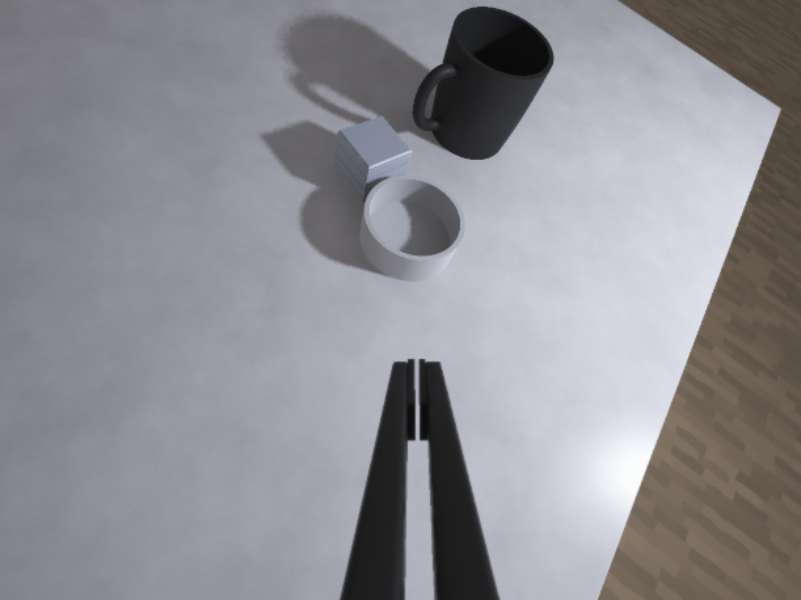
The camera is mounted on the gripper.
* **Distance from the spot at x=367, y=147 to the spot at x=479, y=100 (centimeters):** 9.7
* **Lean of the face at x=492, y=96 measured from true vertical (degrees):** 1
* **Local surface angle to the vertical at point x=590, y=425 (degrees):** 90
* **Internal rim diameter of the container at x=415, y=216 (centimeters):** 6.8
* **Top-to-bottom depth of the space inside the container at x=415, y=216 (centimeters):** 2.6
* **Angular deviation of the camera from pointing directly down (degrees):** 29
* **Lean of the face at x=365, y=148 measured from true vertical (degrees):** 89
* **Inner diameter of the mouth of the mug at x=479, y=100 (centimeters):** 7.6
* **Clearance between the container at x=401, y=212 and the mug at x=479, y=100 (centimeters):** 5.7
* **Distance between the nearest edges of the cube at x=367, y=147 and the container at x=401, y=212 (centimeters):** 0.8
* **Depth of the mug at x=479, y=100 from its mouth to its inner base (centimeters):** 7.9
